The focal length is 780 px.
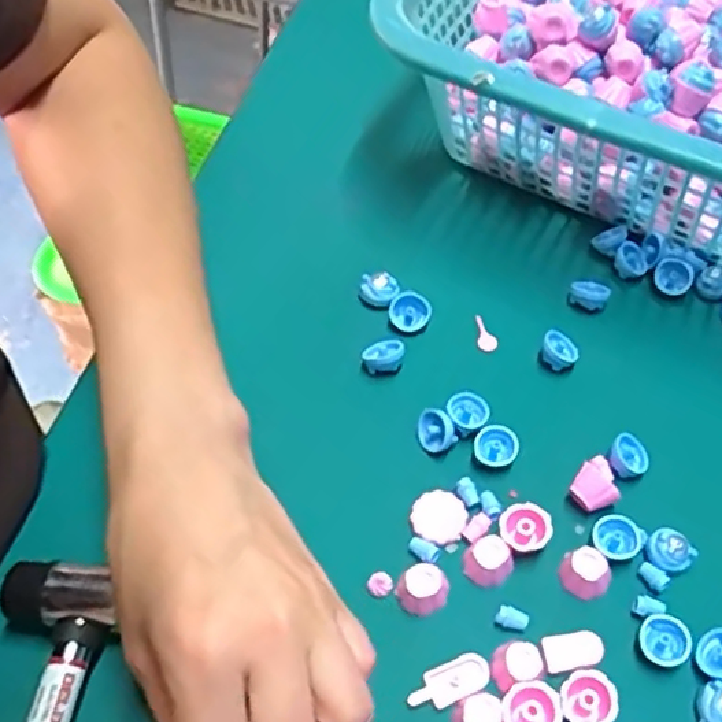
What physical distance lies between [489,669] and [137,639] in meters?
0.127

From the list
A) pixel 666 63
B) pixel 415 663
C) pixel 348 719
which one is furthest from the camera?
pixel 666 63

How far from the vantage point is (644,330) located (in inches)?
14.84

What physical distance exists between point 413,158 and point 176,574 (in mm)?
299

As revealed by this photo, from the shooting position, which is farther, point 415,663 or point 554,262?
point 554,262

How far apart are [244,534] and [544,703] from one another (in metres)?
0.123

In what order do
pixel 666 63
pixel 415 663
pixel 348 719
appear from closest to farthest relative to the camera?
1. pixel 348 719
2. pixel 415 663
3. pixel 666 63

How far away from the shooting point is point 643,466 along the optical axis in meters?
0.328

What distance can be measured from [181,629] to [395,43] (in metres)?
0.276

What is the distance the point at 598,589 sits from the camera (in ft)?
0.968

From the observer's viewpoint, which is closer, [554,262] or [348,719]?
[348,719]

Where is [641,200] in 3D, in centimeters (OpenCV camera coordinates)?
(14.0, -7.9, 37.8)

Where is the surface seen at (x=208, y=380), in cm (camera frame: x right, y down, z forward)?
(-5.5, 0.8, 30.3)

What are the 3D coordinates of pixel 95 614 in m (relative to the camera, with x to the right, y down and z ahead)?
(-0.094, 0.093, 0.295)

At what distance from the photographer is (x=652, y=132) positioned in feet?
1.063

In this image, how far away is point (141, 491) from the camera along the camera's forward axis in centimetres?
26.9

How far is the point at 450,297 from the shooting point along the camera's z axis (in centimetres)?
39.7

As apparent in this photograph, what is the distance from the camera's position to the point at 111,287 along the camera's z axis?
31.8 cm

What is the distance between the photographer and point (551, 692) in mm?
271

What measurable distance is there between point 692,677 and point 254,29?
1624mm

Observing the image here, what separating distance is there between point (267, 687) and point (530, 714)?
9.9 cm

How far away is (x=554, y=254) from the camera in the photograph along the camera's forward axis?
1.354 ft
